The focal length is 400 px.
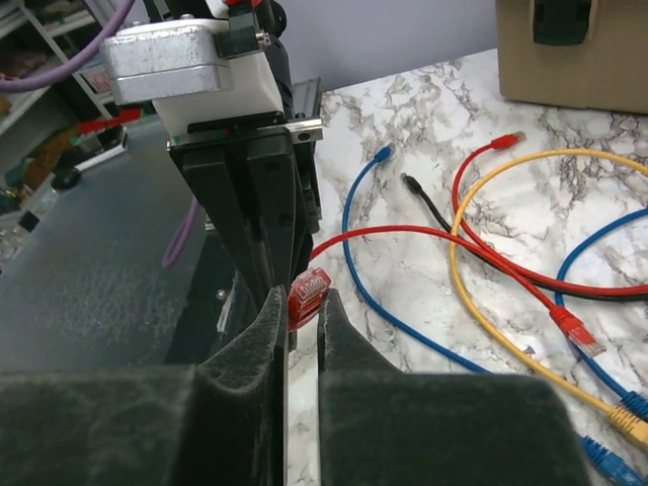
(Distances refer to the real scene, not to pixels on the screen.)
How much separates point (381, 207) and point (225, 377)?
41.7 centimetres

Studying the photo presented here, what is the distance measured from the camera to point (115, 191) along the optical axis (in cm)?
69.1

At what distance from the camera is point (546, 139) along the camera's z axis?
0.464 meters

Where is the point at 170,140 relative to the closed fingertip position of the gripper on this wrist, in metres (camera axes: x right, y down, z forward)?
(-0.073, -0.073, 0.050)

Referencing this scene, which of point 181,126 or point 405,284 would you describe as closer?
point 181,126

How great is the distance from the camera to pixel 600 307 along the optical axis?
1.052 feet

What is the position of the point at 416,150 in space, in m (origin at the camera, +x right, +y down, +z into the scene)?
(0.118, -0.126, 0.523)

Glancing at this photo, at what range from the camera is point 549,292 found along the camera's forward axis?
34.1 cm

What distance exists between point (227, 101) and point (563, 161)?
1.300 feet

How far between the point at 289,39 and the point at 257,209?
0.592 meters

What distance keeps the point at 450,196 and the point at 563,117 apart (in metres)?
0.182

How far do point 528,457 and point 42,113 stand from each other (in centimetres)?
318.1

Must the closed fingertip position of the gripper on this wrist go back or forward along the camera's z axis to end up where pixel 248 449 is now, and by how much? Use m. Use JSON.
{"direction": "back", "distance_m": 0.090}

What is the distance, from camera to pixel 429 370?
330mm

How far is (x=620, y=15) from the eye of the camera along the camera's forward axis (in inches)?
14.57

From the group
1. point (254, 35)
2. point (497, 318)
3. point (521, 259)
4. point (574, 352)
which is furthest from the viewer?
point (521, 259)

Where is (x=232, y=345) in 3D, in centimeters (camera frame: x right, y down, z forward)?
(-2.2, 2.3, 9.2)

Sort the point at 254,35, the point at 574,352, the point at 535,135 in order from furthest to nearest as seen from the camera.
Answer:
the point at 535,135 → the point at 574,352 → the point at 254,35

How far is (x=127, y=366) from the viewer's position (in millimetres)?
427

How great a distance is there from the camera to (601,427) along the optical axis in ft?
0.869

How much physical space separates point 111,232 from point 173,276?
0.623 ft

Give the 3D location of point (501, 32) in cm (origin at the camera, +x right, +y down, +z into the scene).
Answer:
(20.2, -24.7, 45.5)

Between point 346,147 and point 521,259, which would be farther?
point 346,147

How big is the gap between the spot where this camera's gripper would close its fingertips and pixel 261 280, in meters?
0.081

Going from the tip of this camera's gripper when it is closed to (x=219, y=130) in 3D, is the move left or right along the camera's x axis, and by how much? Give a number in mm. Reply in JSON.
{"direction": "left", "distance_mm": 48}

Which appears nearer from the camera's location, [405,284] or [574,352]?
[574,352]

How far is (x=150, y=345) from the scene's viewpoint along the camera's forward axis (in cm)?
43.7
